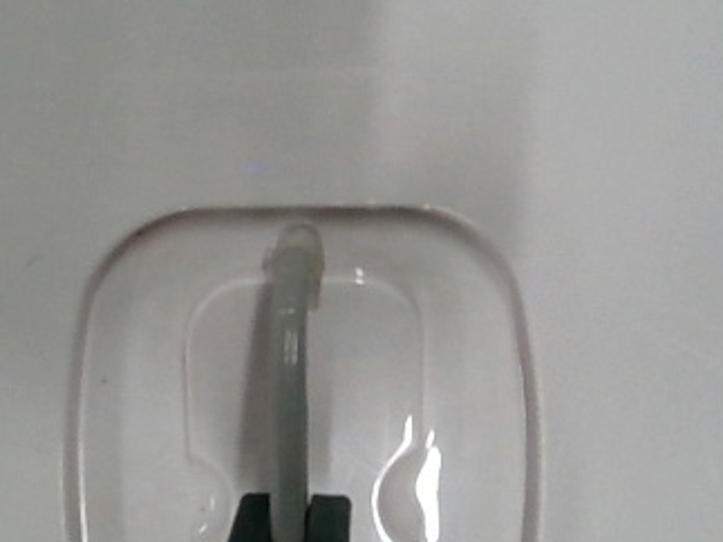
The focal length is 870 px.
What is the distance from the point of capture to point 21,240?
0.171 metres

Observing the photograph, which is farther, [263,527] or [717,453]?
[717,453]

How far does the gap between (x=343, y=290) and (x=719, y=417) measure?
0.083 metres

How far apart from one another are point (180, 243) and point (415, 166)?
49 millimetres

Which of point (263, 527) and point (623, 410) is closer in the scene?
point (263, 527)

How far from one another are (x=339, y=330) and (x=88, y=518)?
2.61 inches

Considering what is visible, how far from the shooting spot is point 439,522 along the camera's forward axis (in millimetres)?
184

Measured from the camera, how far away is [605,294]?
177 millimetres

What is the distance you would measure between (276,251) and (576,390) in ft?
0.223

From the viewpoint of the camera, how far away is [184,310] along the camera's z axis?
0.579ft

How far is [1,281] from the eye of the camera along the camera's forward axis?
0.563ft

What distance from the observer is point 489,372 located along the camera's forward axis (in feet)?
0.589

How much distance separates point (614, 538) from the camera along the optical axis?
185 mm

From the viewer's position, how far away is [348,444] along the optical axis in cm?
18.1

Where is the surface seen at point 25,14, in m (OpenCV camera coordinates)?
(-0.064, -0.049, 0.162)

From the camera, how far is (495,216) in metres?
0.174

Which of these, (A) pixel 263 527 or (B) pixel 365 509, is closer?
(A) pixel 263 527

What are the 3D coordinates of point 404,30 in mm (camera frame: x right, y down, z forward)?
(8, -46, 166)

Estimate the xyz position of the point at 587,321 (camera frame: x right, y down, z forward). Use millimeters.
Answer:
(46, 10, 178)

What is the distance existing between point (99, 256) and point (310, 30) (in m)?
0.061
